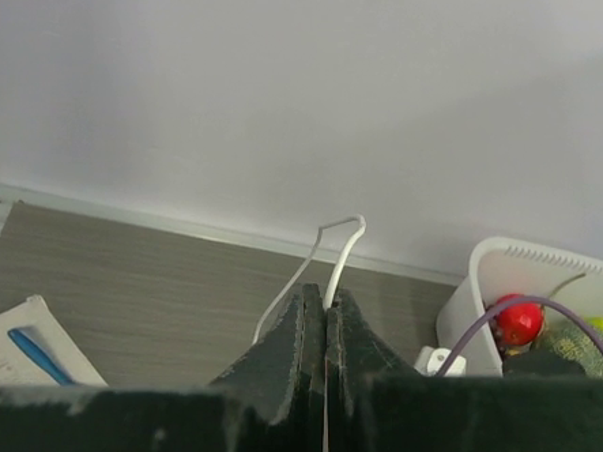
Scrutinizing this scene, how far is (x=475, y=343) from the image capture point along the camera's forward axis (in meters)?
0.650

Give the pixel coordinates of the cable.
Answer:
[342,257]

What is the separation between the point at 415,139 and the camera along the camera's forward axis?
2.264 ft

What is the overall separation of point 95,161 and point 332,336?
66.7cm

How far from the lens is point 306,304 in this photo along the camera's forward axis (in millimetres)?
124

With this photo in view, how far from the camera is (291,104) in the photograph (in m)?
0.646

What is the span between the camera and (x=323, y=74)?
0.616 metres

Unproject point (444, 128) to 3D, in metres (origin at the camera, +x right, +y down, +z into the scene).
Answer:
(0.184, -0.125, 0.678)

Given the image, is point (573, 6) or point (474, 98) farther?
point (474, 98)

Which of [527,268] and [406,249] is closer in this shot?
[527,268]

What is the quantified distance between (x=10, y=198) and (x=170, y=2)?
0.352 meters

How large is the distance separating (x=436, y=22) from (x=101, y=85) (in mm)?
380

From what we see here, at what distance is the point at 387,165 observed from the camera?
0.722 meters

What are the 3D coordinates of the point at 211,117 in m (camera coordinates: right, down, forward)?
(-0.108, -0.131, 0.657)

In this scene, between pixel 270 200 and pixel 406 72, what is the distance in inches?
10.45

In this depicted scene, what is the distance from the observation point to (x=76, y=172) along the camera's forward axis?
2.354 ft

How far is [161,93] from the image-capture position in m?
0.629

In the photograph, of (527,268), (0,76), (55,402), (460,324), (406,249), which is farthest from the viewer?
(406,249)
